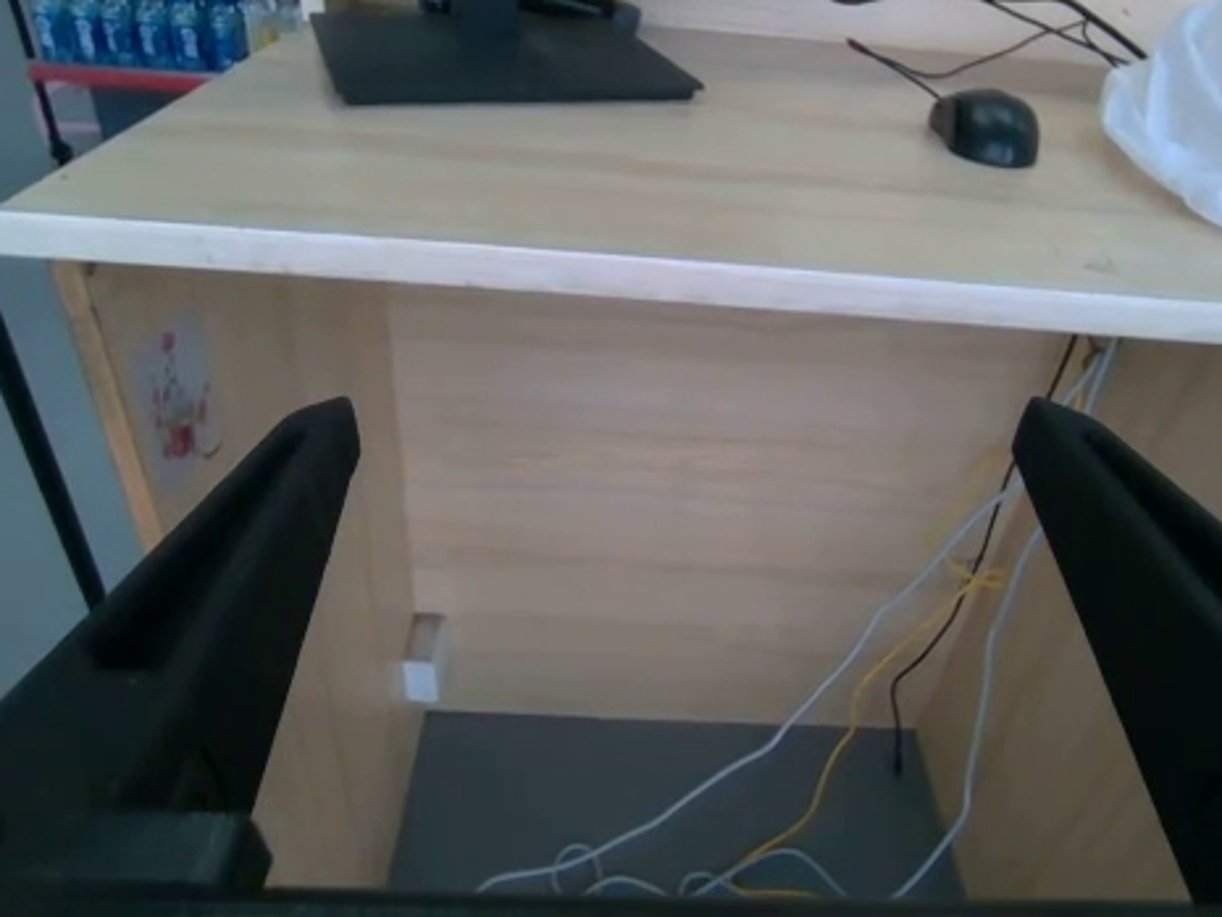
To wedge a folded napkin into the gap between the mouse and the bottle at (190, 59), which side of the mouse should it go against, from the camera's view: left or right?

Left.

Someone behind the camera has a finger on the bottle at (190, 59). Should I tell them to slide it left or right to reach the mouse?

Right.

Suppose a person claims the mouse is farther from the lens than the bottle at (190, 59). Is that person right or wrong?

Wrong.

